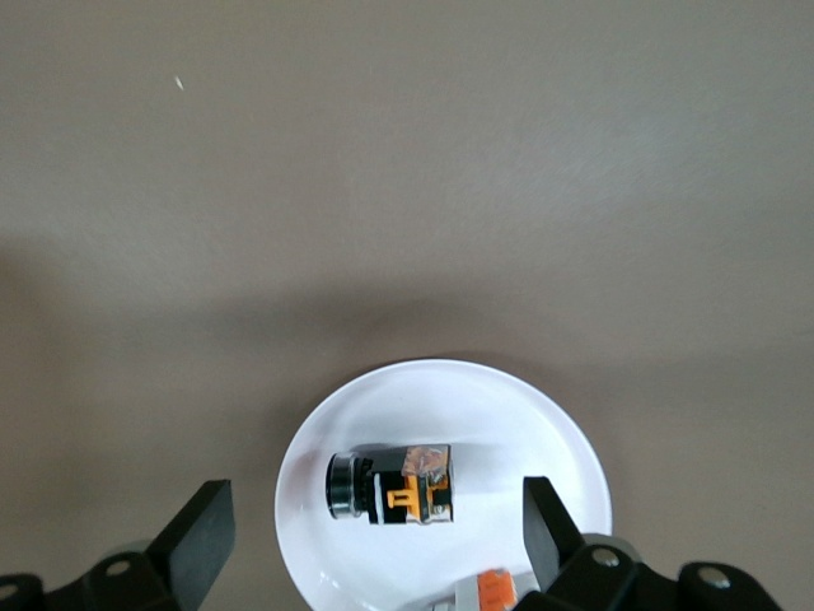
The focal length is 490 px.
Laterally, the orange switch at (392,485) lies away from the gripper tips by 0.1 inches right.
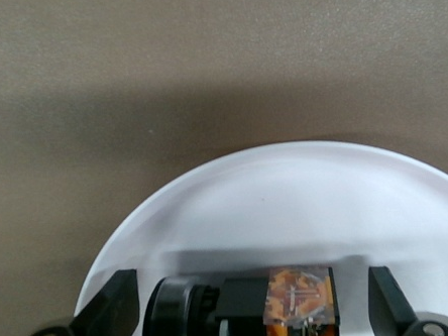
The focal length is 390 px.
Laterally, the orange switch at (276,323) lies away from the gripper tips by 0.4 inches right.
